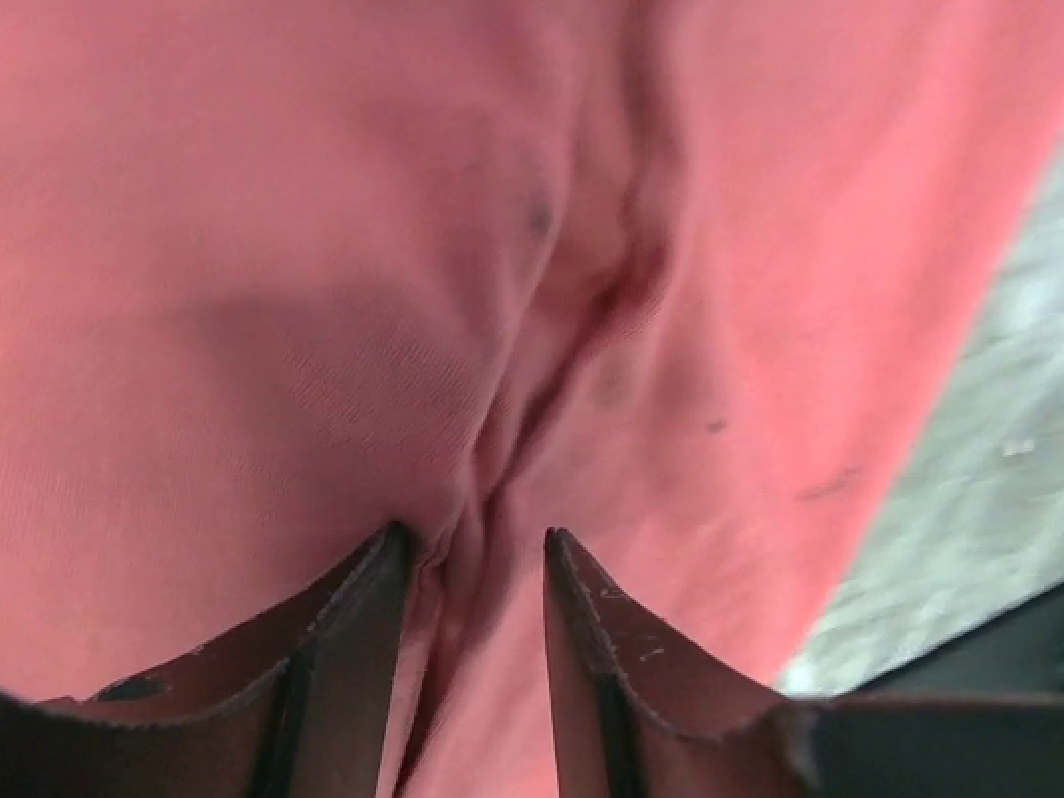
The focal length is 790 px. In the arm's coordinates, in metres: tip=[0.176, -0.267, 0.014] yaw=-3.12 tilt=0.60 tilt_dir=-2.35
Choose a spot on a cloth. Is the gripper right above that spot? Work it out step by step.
Cloth: at (257, 261)
Where the gripper would land: (464, 538)
Error right in the picture: about -0.031 m
Error up in the picture: about 0.056 m
Picture right, in the arm's axes = (cos(yaw), sin(yaw)) = (cos(-3.12), sin(-3.12)) = (-1.000, -0.022)
Picture up, in the arm's axes = (-sin(yaw), cos(yaw)) = (0.022, -1.000)
Move = error right * picture right + error up * picture up = -0.031 * (-1.000, -0.022) + 0.056 * (0.022, -1.000) = (0.032, -0.055) m
Goal = tip + move = (0.176, -0.267) + (0.032, -0.055) = (0.208, -0.322) m
Length of the move = sqrt(0.032^2 + (-0.055)^2) = 0.064 m
Lined up (within 0.02 m)? 0.064 >= 0.02, so no
